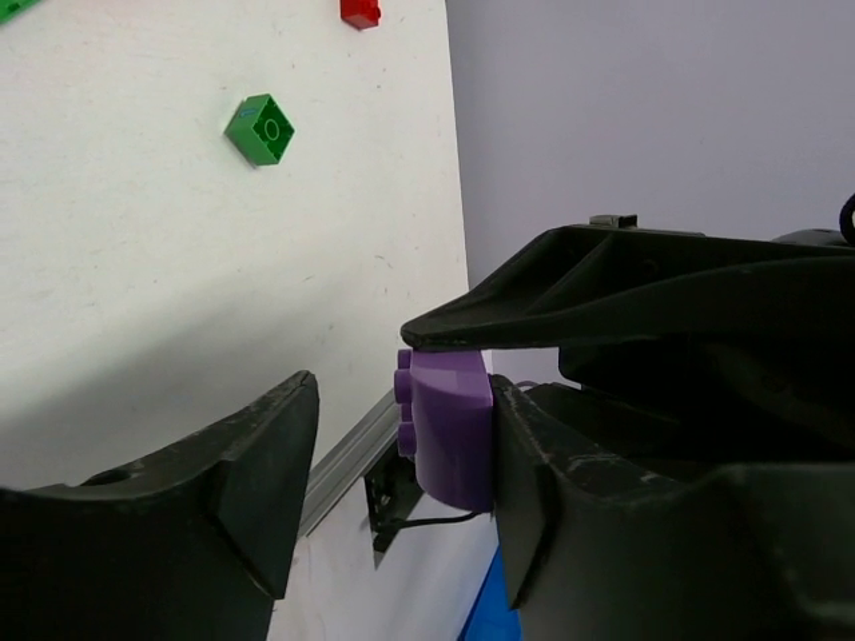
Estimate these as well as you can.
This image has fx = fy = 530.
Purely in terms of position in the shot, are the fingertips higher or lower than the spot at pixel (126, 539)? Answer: higher
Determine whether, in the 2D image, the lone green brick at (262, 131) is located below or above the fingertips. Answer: above
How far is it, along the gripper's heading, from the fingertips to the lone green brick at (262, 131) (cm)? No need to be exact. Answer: 23
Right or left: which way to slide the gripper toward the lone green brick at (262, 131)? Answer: left
